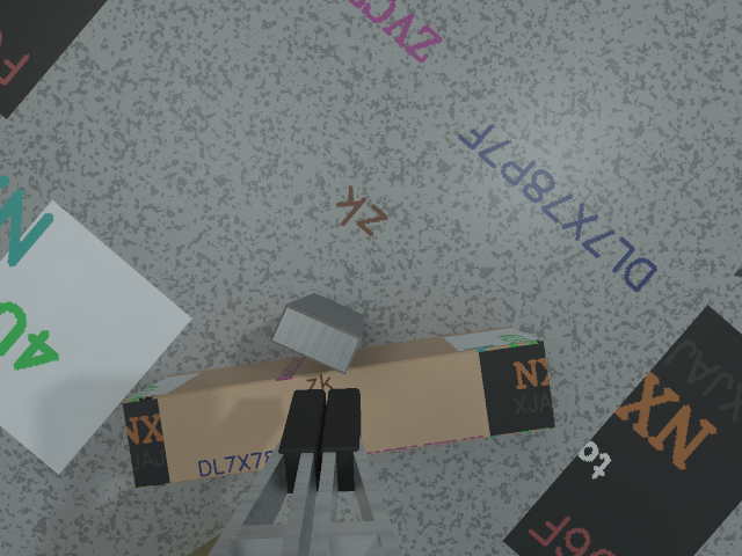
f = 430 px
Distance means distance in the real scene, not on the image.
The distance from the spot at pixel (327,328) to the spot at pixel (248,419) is 6.0 centimetres.
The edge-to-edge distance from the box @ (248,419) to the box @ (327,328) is 0.4 centimetres.
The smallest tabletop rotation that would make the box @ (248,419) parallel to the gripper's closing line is 7°.
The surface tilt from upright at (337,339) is 90°.
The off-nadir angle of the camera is 1°.
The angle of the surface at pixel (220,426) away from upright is 90°.
